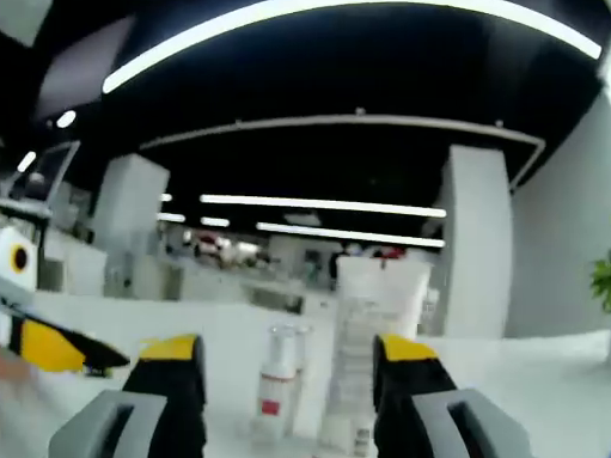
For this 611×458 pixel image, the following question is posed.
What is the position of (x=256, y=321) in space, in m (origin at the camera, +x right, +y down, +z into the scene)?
(-0.156, 0.298, 0.776)

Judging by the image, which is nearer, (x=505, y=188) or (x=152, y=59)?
(x=152, y=59)

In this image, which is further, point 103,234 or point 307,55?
point 103,234

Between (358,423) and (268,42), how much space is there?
2.62 meters

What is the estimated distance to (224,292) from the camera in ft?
8.79

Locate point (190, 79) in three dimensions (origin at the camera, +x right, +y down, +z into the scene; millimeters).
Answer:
(-1344, -1795, 2436)

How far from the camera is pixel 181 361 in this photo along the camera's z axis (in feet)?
0.25

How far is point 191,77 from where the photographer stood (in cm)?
240.1

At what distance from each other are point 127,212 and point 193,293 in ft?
7.21

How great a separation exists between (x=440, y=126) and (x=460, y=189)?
0.71 m

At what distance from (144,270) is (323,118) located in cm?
316.1

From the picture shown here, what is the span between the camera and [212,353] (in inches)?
15.99

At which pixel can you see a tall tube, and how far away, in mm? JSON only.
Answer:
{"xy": [355, 360], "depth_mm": 185}

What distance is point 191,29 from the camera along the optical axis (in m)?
1.40

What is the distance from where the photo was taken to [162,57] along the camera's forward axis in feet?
5.46

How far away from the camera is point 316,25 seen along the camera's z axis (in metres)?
1.66

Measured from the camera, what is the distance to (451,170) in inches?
100.55

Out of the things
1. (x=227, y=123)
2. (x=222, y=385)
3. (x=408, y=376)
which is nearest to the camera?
(x=408, y=376)
